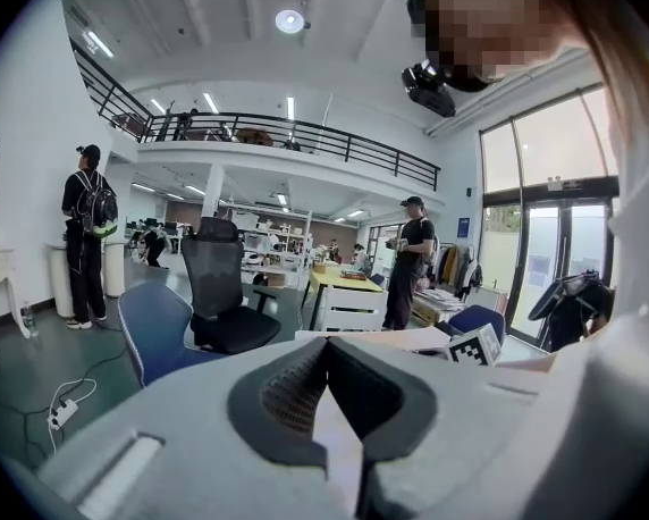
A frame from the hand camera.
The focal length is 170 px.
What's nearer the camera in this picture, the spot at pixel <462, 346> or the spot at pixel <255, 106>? The spot at pixel <462, 346> sits closer.
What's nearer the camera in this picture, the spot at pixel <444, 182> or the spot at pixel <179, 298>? The spot at pixel <179, 298> sits closer.
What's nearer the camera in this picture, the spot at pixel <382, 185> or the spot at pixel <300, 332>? The spot at pixel <300, 332> sits closer.
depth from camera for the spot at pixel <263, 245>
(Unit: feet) 11 ft or so.
